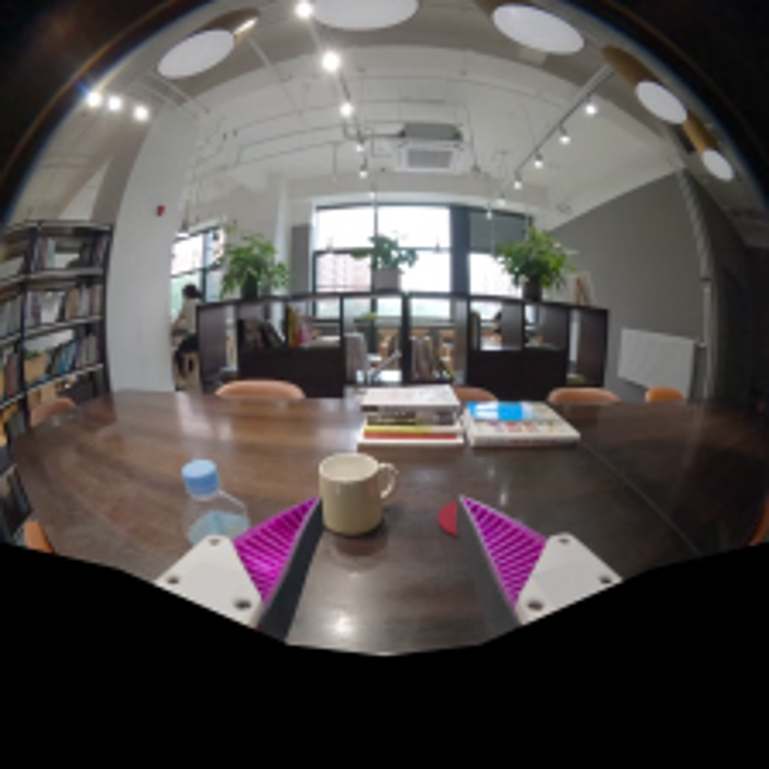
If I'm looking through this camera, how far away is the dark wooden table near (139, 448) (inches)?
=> 21.7 inches
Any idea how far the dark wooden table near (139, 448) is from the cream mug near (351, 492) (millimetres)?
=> 621 millimetres
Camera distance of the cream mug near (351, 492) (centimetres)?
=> 35.5 centimetres
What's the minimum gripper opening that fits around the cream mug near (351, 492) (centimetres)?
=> 8.6 centimetres
